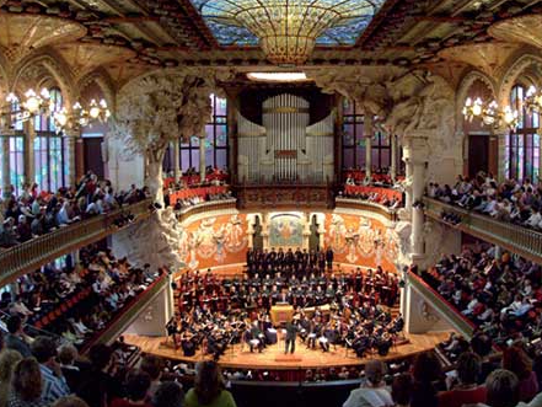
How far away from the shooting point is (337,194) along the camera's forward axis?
126 ft

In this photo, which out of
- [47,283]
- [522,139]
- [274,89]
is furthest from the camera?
[274,89]

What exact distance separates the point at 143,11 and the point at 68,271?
7.54m

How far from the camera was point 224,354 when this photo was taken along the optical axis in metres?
25.1

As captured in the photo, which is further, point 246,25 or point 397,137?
point 397,137

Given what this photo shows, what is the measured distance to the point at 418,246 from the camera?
3178cm

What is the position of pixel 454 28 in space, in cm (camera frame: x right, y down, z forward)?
(550, -524, 2306)

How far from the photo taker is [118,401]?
5666mm

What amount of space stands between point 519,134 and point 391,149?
292 inches

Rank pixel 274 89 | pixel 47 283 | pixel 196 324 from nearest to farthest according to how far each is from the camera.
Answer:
pixel 47 283
pixel 196 324
pixel 274 89

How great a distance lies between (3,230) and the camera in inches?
645

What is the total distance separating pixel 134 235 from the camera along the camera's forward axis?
103ft

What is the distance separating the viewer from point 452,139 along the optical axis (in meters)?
31.7

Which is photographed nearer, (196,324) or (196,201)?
(196,324)

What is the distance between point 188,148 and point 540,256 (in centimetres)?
2389

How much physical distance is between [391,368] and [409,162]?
12.3 m

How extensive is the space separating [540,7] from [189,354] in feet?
48.3

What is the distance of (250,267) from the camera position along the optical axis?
36.5 metres

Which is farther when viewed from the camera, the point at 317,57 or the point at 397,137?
the point at 397,137

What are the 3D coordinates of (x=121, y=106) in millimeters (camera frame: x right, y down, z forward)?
(-6107, -3957, 31631)

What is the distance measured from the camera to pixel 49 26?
20.9 metres

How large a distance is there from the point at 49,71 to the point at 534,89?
58.5 ft

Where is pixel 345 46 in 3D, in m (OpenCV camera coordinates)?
(2.65, -5.56, 27.25)
